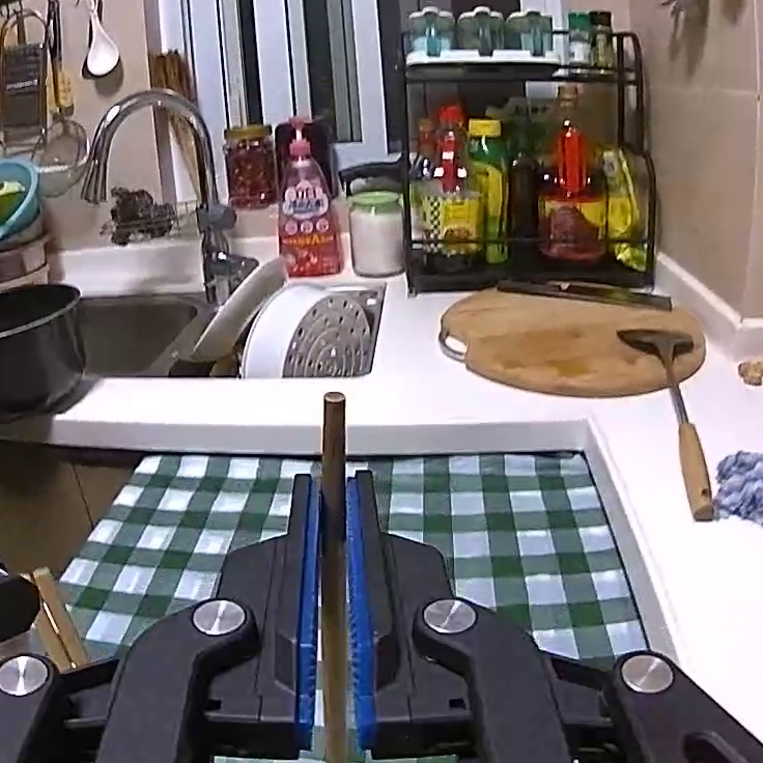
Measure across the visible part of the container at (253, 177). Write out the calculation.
Physical size: about 15.7 cm
Opposite edges: (246, 125), (255, 208)
Size in pixels = sqrt((255 - 246)^2 + (208 - 125)^2) = 83 px
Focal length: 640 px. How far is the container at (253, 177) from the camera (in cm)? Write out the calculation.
Distance = focal length * physical size / size in pixels = 640 * 15.7 / 83 = 121.1 cm
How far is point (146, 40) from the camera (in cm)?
107.8
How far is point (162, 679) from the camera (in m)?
0.07
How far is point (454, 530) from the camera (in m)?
0.54
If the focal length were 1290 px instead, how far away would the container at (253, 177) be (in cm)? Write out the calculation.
Distance = focal length * physical size / size in pixels = 1290 * 15.7 / 83 = 244.0 cm
